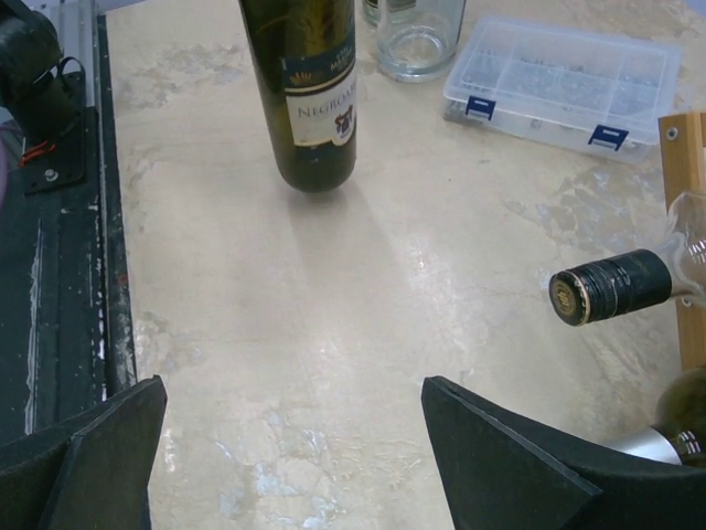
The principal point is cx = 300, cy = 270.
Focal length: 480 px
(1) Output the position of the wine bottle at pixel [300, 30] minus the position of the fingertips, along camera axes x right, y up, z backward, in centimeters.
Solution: 0.2, 18.8, -15.5
